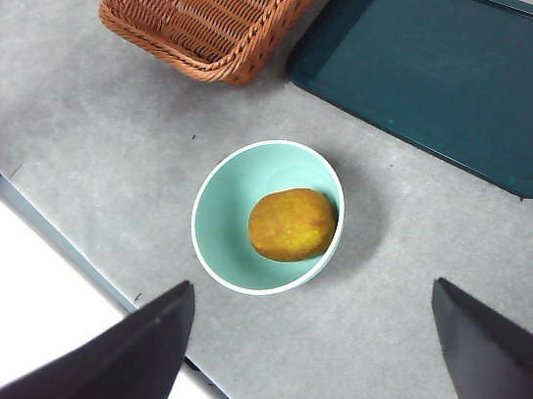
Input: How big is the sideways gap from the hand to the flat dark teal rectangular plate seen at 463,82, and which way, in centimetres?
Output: Right 13.0 centimetres.
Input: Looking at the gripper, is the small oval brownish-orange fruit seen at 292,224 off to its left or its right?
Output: Left.
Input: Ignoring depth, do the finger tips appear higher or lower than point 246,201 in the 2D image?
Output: Lower.
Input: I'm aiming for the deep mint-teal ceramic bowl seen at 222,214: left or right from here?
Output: Left.
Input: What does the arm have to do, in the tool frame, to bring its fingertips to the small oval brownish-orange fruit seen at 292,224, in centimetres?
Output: Left 1.6 centimetres; down 7.3 centimetres; forward 19.4 centimetres.
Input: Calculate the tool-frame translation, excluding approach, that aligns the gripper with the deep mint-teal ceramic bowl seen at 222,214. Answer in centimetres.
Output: Left 7.3 centimetres; down 7.5 centimetres.
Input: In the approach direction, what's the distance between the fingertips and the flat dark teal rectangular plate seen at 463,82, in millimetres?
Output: Roughly 286 millimetres.
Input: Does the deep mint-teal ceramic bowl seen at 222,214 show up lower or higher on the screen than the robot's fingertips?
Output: Higher.
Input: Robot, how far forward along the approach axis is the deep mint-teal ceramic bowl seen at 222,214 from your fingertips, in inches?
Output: Roughly 8.6 inches.
